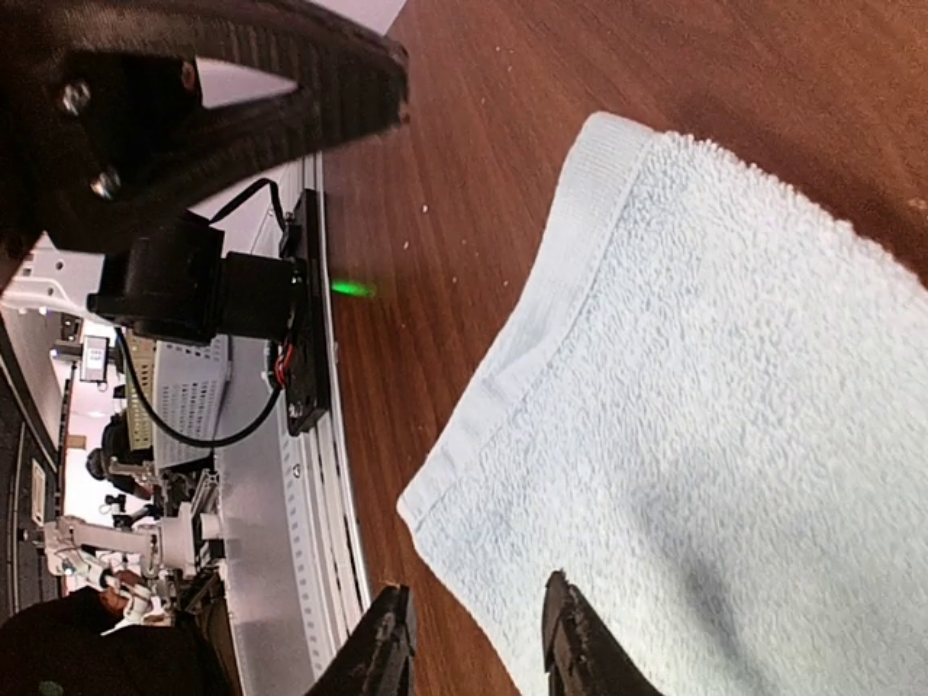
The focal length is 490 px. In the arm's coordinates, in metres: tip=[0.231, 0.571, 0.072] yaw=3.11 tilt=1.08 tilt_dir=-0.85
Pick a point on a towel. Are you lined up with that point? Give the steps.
Towel: pixel (688, 428)
Spot straight below the gripper: (617, 573)
Offset right in the picture: about 0.025 m
Offset up in the picture: about 0.038 m
Picture right, in the arm's axes = (cos(yaw), sin(yaw)) = (cos(3.11), sin(3.11)) = (-1.000, 0.032)
Picture up, in the arm's axes = (-sin(yaw), cos(yaw)) = (-0.032, -1.000)
Move = offset right * picture right + offset up * picture up = 0.025 * (-1.000, 0.032) + 0.038 * (-0.032, -1.000) = (-0.026, -0.037) m
New position = tip + move = (0.231, 0.571) + (-0.026, -0.037) = (0.205, 0.534) m
Length of the move = sqrt((-0.026)^2 + (-0.037)^2) = 0.045 m
Lined up (within 0.02 m)? 0.045 >= 0.02, so no
